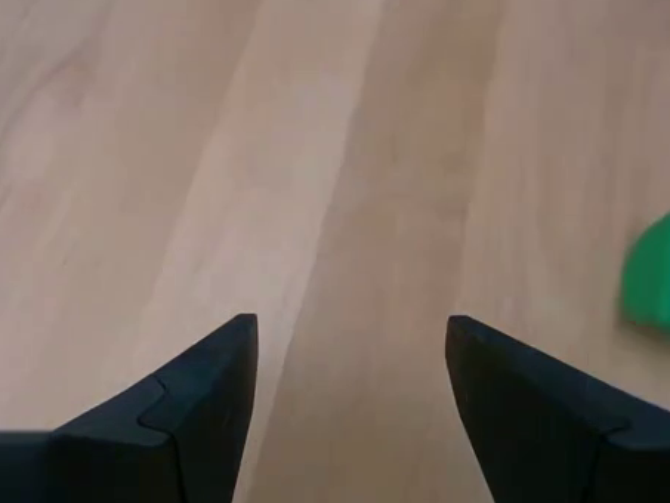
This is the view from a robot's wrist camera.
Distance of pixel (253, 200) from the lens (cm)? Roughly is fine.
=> around 16 cm
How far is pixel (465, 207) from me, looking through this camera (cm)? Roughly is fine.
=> around 17 cm
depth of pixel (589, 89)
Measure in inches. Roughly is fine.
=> around 8 in
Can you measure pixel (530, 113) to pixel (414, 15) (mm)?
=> around 60 mm
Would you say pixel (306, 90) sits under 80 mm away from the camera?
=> no
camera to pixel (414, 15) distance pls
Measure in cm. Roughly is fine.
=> around 19 cm
